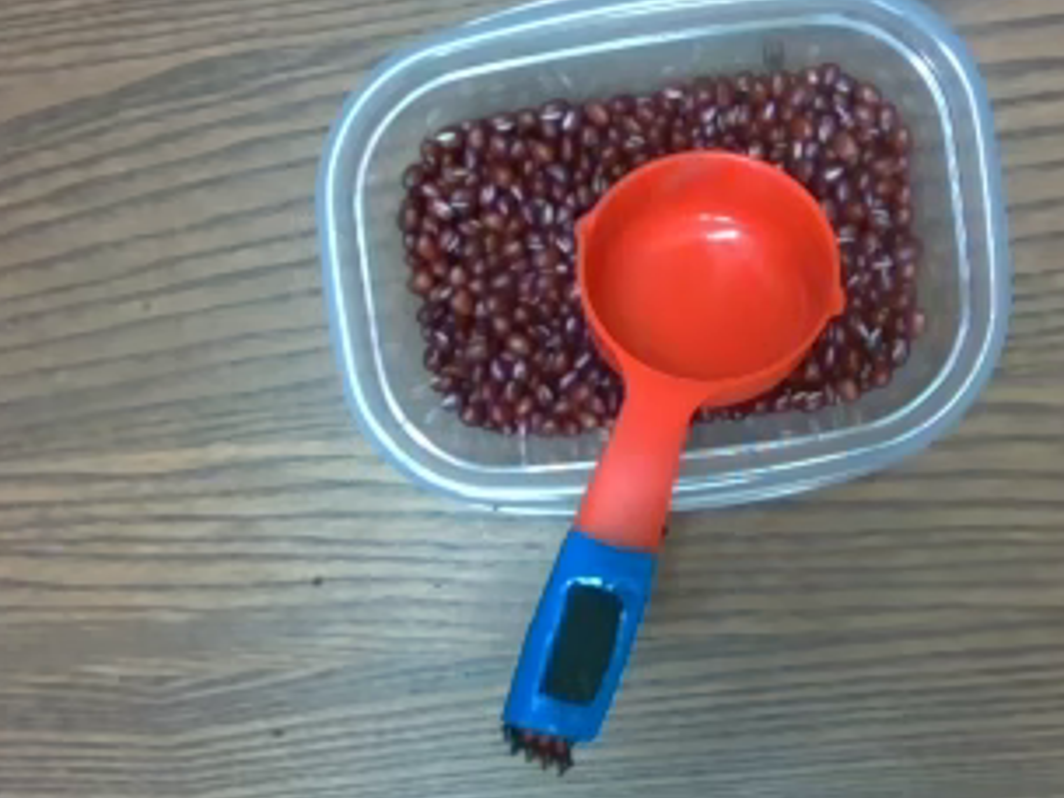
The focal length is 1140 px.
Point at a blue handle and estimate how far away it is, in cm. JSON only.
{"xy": [579, 645], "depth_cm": 25.5}
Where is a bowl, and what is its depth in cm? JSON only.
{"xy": [617, 40], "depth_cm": 27.1}
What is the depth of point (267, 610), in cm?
36.0
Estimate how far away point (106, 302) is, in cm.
35.9
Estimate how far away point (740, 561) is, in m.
0.342
